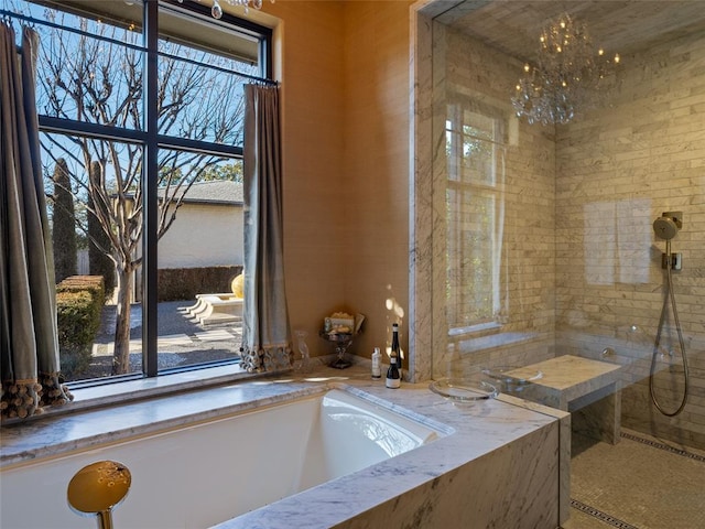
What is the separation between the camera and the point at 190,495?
6.33ft

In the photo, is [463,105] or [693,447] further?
[463,105]

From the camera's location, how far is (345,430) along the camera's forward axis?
2197mm

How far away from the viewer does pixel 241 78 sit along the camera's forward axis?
2.71 m

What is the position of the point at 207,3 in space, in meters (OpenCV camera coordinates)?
(-0.85, -1.52, 2.53)

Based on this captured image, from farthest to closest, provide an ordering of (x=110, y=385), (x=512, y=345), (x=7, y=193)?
(x=512, y=345), (x=110, y=385), (x=7, y=193)

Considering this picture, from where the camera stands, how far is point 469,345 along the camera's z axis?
2.65 m

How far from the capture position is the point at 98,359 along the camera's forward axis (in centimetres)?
230

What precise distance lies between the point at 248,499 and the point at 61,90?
7.29 ft

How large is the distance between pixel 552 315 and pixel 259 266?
1842 millimetres

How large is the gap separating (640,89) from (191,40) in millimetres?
2603

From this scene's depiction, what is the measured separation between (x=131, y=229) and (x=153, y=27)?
44.5 inches

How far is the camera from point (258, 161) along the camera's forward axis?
8.43ft

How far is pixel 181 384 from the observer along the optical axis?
2344mm

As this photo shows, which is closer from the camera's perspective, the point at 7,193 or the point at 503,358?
the point at 7,193

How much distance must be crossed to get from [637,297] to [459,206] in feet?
3.72

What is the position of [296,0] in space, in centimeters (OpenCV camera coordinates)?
(-35, -167, 273)

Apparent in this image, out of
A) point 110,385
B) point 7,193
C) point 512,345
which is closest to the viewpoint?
point 7,193

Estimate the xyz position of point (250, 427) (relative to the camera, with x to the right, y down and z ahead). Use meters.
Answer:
(-0.51, 0.81, 2.15)

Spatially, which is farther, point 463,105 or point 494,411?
point 463,105

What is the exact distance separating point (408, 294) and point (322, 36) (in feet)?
5.88

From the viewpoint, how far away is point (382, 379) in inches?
100

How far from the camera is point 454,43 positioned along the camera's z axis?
254 cm
